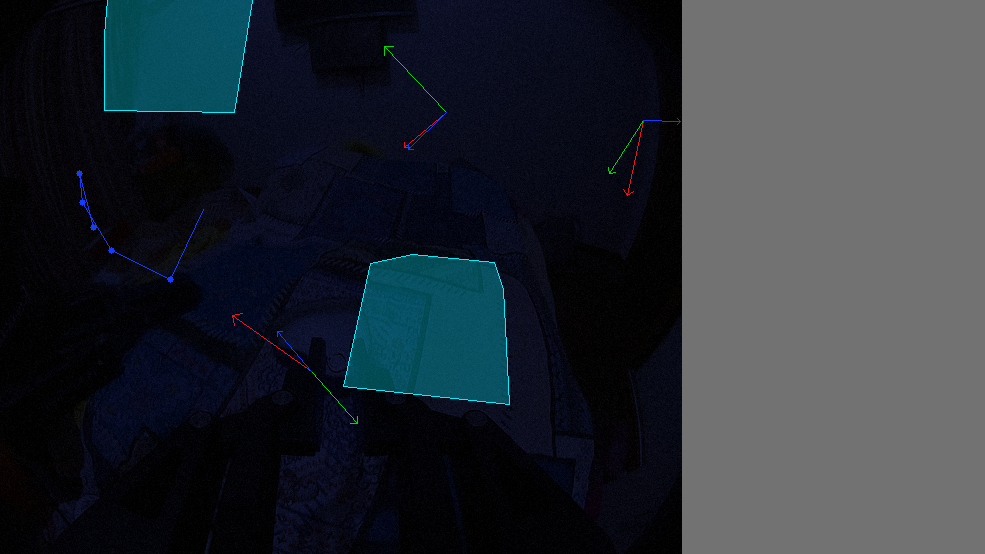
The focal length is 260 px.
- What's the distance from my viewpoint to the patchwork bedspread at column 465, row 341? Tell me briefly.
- 264 mm, roughly.
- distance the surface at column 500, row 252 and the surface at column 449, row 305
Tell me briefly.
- Approximately 290 mm.
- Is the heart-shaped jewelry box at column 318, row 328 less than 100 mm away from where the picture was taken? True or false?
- False.
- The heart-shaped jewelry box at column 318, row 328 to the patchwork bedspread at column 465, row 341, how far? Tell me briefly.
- The distance is about 164 mm.
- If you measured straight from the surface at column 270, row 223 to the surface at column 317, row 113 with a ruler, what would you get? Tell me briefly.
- Roughly 1082 mm in a straight line.
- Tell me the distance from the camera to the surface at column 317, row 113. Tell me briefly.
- It's 1286 mm away.
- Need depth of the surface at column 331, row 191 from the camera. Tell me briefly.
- Maybe 661 mm.
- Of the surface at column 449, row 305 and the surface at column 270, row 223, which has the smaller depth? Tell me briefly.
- The surface at column 449, row 305, I think.
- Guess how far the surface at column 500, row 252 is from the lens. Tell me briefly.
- Close to 482 mm.
